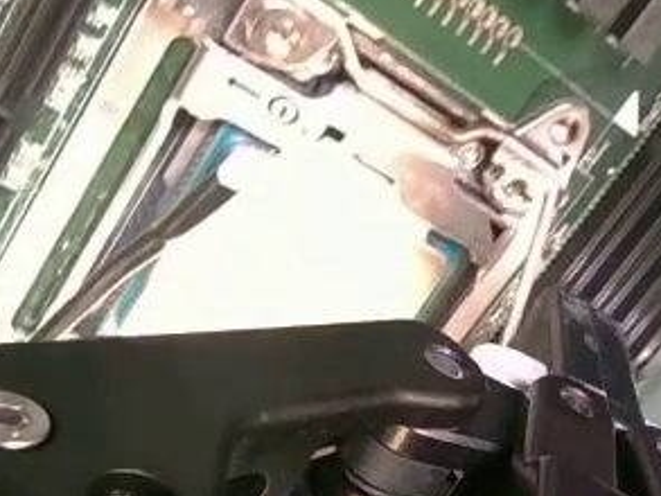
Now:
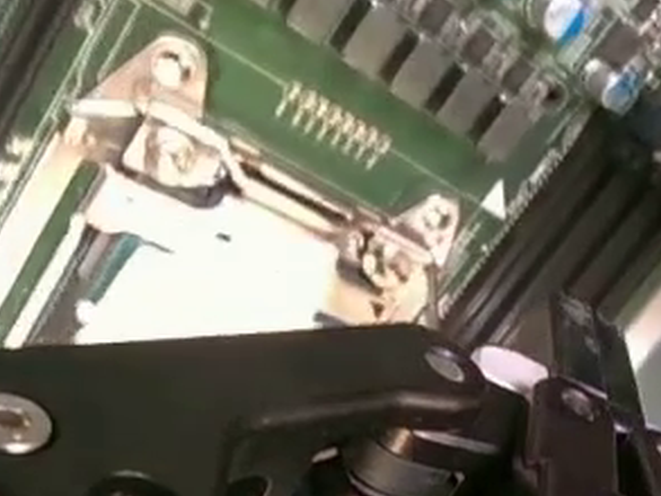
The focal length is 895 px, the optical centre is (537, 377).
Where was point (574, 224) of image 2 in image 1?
out of view
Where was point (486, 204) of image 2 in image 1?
[618, 117]
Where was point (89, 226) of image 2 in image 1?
[182, 114]
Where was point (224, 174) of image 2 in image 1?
[337, 60]
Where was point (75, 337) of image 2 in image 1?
[158, 255]
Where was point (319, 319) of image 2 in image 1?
[432, 244]
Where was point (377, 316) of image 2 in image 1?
[495, 245]
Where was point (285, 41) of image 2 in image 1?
out of view
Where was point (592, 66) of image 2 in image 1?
out of view
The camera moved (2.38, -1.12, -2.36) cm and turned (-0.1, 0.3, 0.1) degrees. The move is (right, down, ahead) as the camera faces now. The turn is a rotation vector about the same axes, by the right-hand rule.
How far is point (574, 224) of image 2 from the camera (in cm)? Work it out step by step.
Same point in image 1: out of view, so can't triangulate
Depth ≈ 19.2 cm
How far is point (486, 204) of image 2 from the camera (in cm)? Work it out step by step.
Same point in image 1: (618, 117)
Lens distortion: small
With the camera's turn undone = (618, 117) rotated by (0.1, -0.3, -0.1) degrees = (613, 115)
Disparity in x = 613 - 486 = 127 px
Pixels from centre = 613 - 537 = 76 px
Depth = (focal length · move right - pixels from centre · move ahead) / disparity = (895 · 2.38 - 76 · (-2.36)) / 127 = (2130.1 - (-179.36)) / 127 = 2309.46 / 127 = 18.2 cm
